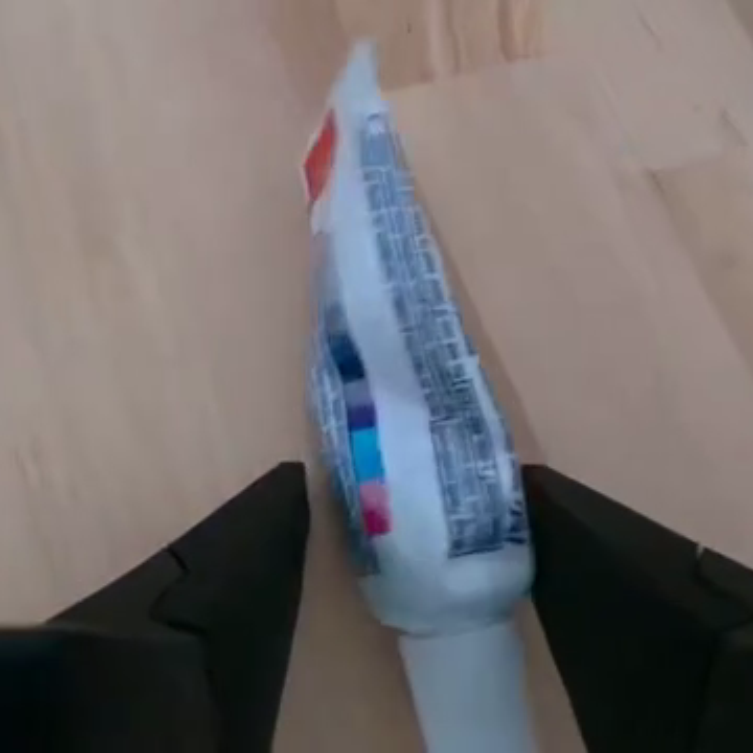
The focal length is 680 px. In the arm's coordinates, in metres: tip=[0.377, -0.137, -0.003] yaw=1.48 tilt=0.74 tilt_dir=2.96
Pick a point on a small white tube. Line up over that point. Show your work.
Small white tube: at (400, 356)
Spot straight below the gripper: (415, 501)
Error right in the image ≈ -0.006 m
Error up in the image ≈ 0.012 m
Image right, in the arm's axes = (cos(yaw), sin(yaw)) = (cos(1.48), sin(1.48)) = (0.091, 0.996)
Image up, in the arm's axes = (-sin(yaw), cos(yaw)) = (-0.996, 0.091)
Move = error right × image right + error up × image up = -0.006 × (0.091, 0.996) + 0.012 × (-0.996, 0.091) = (-0.012, -0.005) m
Goal = tip + move = (0.377, -0.137) + (-0.012, -0.005) = (0.365, -0.142) m
Length of the move = √((-0.012)² + (-0.005)²) = 0.013 m
Lined up to begin with (within 0.02 m)? 0.013 < 0.02, so yes
